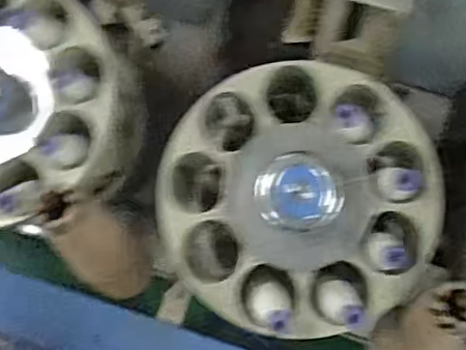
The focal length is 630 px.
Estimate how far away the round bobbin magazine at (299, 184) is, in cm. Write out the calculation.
Opposite edges: (156, 200), (444, 200)
Real size ≈ 26.3 cm
Size in the image = 444 − 156 = 288 px
Distance = focal length × real size / size in the image = 630 × 26.3 / 288 = 57.5 cm
